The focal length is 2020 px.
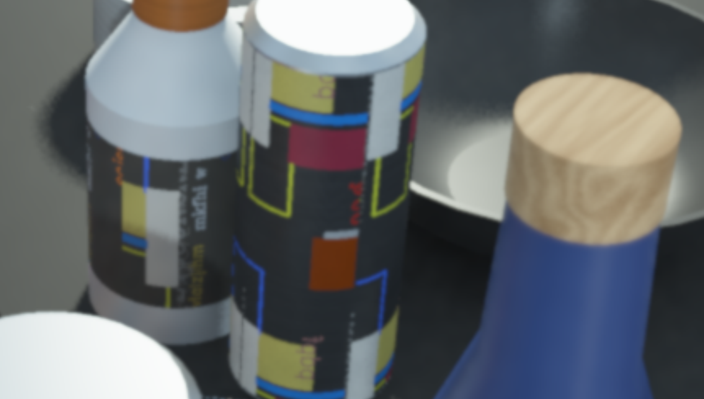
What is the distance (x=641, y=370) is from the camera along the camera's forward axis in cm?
39.3

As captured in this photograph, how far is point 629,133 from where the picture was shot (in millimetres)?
361

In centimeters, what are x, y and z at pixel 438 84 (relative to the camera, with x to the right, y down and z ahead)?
(3.3, -4.4, 77.8)

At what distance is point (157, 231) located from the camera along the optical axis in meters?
0.64

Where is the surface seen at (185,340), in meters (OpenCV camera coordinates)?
(-0.055, 0.047, 0.664)

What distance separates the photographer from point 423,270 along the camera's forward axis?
706mm

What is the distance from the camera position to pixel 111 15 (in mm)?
761

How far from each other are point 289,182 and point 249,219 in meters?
0.03

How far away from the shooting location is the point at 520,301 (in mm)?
375

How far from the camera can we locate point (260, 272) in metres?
0.61

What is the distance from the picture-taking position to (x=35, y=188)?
2.396 feet

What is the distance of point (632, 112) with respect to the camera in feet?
1.20

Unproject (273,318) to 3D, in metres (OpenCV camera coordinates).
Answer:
(-0.024, 0.036, 0.616)
